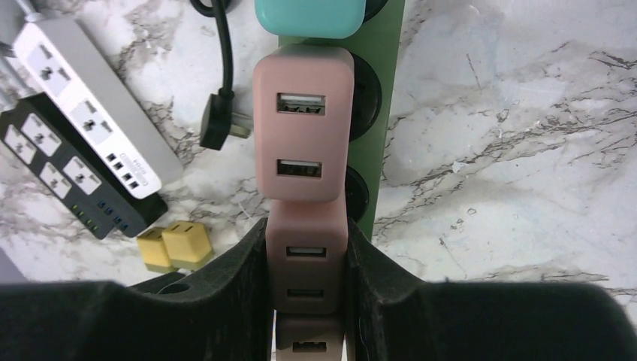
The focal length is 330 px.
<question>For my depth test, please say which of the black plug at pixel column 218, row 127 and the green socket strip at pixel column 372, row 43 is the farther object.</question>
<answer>black plug</answer>
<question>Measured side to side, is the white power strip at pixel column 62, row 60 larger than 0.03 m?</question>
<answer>Yes</answer>
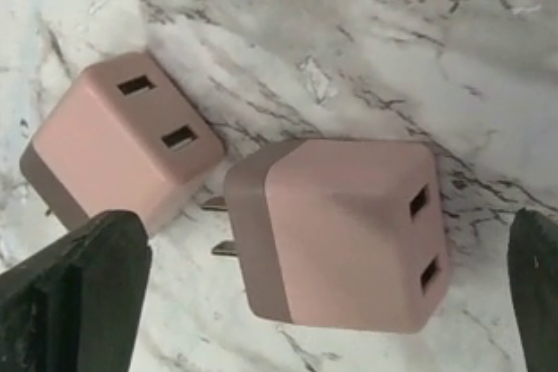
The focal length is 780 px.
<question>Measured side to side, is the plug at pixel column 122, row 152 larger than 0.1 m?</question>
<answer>No</answer>
